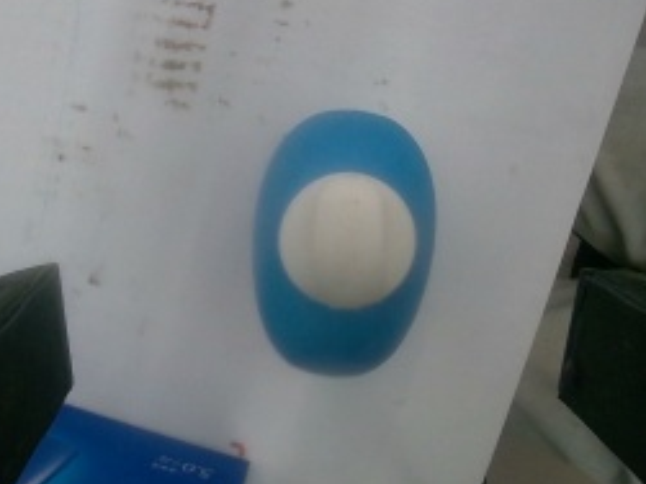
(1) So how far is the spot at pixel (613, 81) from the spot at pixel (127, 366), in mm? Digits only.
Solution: 316
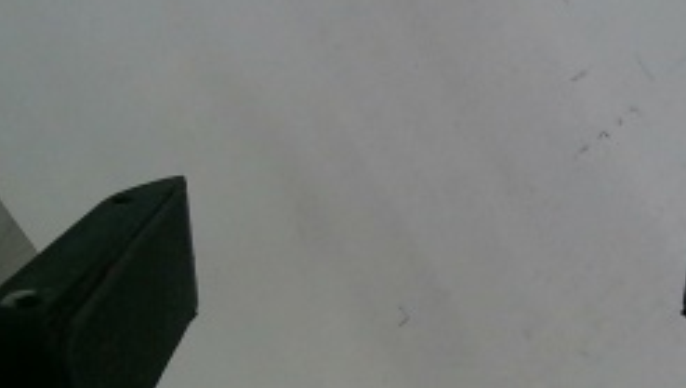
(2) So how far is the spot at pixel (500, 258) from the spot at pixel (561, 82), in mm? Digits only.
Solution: 78
